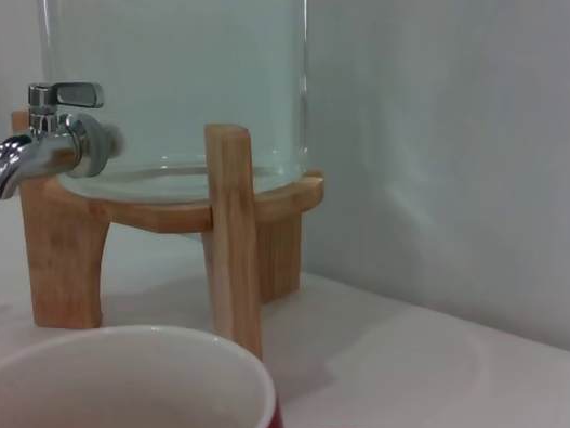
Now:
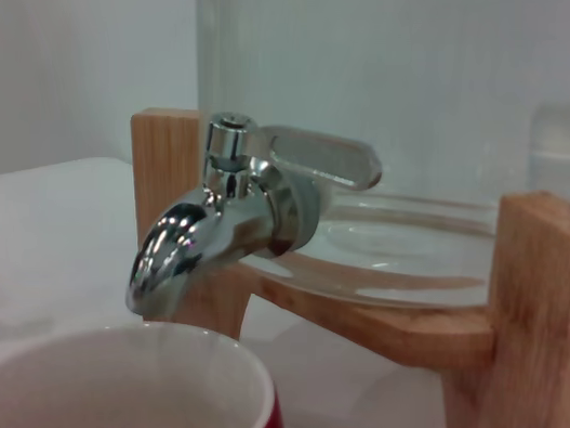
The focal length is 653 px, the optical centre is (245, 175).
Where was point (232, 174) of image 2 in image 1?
[44, 117]
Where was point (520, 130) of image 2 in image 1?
[229, 93]
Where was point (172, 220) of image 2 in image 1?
[7, 145]
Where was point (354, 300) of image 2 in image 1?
[134, 201]
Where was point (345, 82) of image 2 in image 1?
[116, 65]
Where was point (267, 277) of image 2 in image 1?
[89, 199]
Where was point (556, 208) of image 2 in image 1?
[225, 125]
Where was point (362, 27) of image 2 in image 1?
[121, 32]
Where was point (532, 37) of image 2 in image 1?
[227, 37]
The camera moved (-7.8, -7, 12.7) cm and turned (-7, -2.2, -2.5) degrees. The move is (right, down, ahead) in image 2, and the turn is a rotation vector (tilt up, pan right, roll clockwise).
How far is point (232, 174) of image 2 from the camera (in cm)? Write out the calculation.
In image 1: (44, 117)
Lens distortion: small
Without the rotation = (44, 117) rotated by (7, 2.2, 2.5) degrees = (72, 28)
Disparity in x = 72 - 232 = -160 px
Pixels from centre = 72 - 245 = -173 px
Depth = (focal length · move right - pixels from centre · move ahead) / disparity = (653 · (-7.8) - (-173) · 12.7) / (-160) = (-5093.4 - (-2197.1)) / (-160) = -2896.3 / (-160) = 18.1 cm
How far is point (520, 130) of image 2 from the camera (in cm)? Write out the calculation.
In image 1: (229, 93)
Lens distortion: small
Without the rotation = (229, 93) rotated by (7, 2.2, 2.5) degrees = (259, 10)
Disparity in x = 259 - 520 = -261 px
Pixels from centre = 259 - 245 = 14 px
Depth = (focal length · move right - pixels from centre · move ahead) / disparity = (653 · (-7.8) - 14 · 12.7) / (-261) = (-5093.4 - 177.8) / (-261) = -5271.2 / (-261) = 20.2 cm
